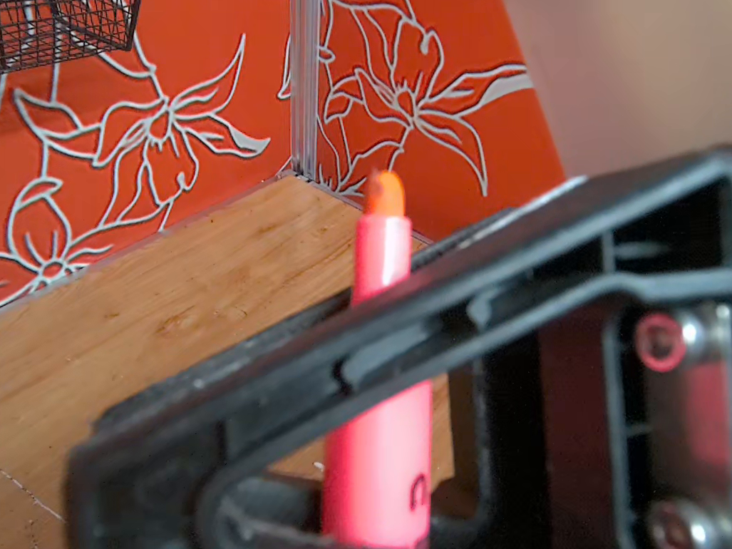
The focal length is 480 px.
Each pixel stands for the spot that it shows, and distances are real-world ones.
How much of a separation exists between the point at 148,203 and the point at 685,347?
747mm

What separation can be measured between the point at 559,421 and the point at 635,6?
61 millimetres

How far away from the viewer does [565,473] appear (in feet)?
0.210

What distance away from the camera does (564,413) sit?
0.211 feet

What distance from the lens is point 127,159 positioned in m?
0.655

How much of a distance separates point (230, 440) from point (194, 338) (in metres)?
0.541

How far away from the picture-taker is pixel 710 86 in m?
0.075

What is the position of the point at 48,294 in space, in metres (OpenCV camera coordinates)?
(-0.391, 0.024, 0.583)

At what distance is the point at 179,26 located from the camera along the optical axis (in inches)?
25.46

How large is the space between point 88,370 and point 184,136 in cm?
35.3

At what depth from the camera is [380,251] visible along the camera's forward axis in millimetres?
70

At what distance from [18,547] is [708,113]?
0.495 m

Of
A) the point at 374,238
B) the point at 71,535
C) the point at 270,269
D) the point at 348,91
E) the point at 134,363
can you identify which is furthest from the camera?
the point at 348,91

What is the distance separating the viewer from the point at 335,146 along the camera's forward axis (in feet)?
2.917

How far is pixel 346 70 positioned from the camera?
31.78 inches

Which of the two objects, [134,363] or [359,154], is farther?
[359,154]

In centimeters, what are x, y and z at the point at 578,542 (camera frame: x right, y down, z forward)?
(2.8, 3.4, 6.2)

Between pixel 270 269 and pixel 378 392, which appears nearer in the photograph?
pixel 378 392

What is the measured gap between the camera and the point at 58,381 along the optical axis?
490 mm

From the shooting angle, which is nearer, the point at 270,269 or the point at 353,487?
the point at 353,487

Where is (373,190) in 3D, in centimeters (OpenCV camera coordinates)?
(0.1, -1.2, 7.5)

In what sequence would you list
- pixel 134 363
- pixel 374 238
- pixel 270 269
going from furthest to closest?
pixel 270 269
pixel 134 363
pixel 374 238

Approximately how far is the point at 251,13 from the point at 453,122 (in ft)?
1.092
